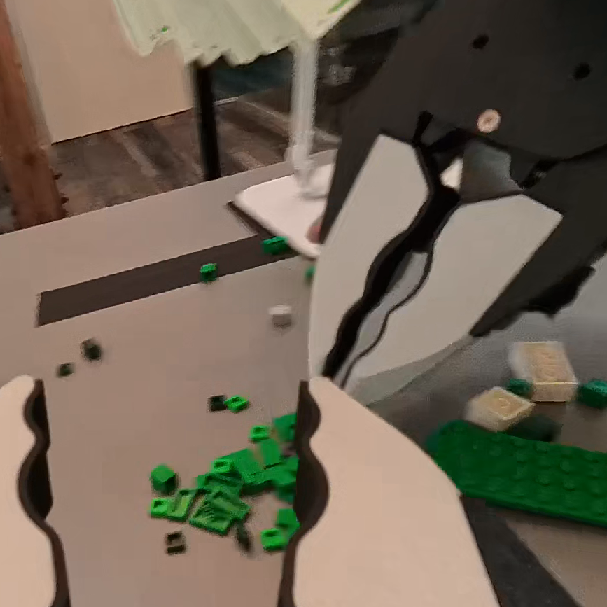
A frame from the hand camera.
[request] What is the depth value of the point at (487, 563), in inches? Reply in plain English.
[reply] From the viewpoint of this photo, the point at (487, 563) is 3.2 inches away.
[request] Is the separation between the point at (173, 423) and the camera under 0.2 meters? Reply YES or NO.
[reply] NO.
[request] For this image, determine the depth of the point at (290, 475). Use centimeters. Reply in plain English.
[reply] The camera is separated from the point at (290, 475) by 23.1 centimeters.
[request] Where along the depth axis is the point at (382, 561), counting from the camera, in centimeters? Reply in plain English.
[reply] The distance between the lens and the point at (382, 561) is 7.8 centimeters.
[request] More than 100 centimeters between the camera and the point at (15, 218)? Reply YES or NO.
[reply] YES.
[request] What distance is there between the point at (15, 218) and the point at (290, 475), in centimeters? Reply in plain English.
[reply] The estimated distance from the point at (290, 475) to the point at (15, 218) is 262.4 centimeters.
